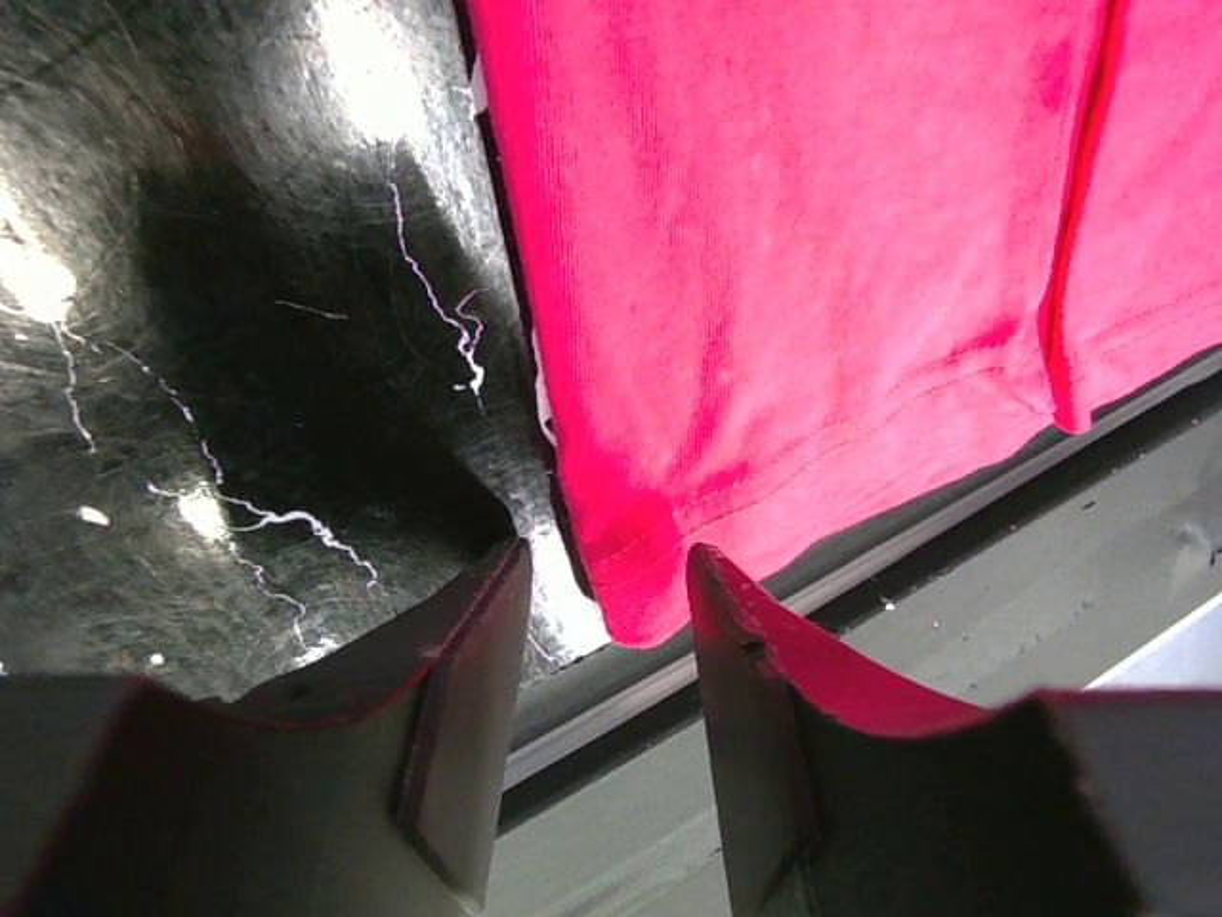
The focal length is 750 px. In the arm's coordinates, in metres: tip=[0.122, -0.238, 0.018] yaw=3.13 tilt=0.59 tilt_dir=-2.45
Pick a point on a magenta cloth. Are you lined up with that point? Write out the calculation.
Magenta cloth: at (846, 243)
Going straight down, the gripper lands at: (598, 554)
Offset right in the picture ~ 0.054 m
Offset up in the picture ~ 0.058 m
Picture right, in the arm's axes = (cos(yaw), sin(yaw)) = (cos(3.13), sin(3.13)) = (-1.000, 0.012)
Picture up, in the arm's axes = (-sin(yaw), cos(yaw)) = (-0.012, -1.000)
Move = offset right * picture right + offset up * picture up = 0.054 * (-1.000, 0.012) + 0.058 * (-0.012, -1.000) = (-0.055, -0.057) m
New position = tip + move = (0.122, -0.238) + (-0.055, -0.057) = (0.067, -0.295) m
Length of the move = sqrt((-0.055)**2 + (-0.057)**2) = 0.079 m
Lined up (within 0.02 m)? 0.079 >= 0.02, so no
